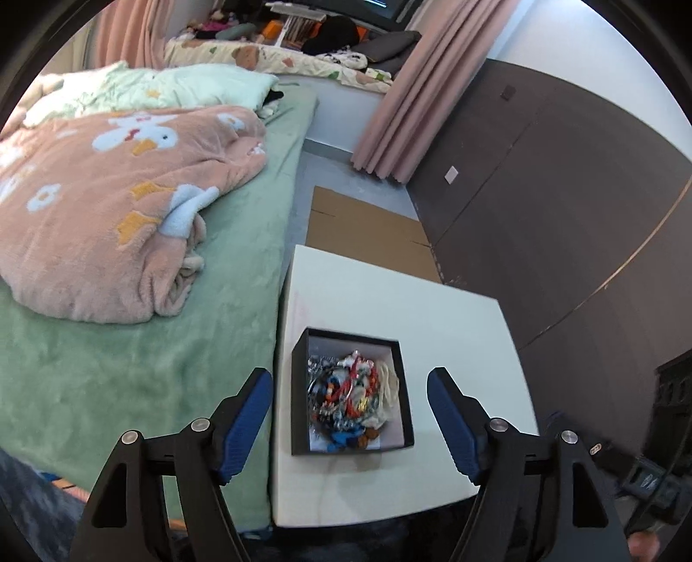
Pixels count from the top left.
Prompt: depth check: the white square table @ (454, 311) beyond the green-sheeted bed @ (152, 372)? True or false?
Response: True.

Prompt: Say how much deeper the dark wall panel @ (541, 195) sits than the black square box @ (299, 359). I need it in meters. Digits only.
Response: 0.497

Prompt: How far away from the viewer does point (371, 400) sit in meters? Digits only.
Response: 0.261

Prompt: how far past point (166, 151) is point (560, 214), depth-wise
I need it in meters. Digits only.
Response: 0.370

Prompt: Tell me the distance from the camera to point (499, 362). I need it in meters. Digits only.
Response: 0.417

Prompt: What's the camera depth reading for point (433, 482) in meters? Digits only.
Response: 0.250

Prompt: Please report the distance between the lens and point (281, 325). I need it in meters. Digits only.
Response: 0.322

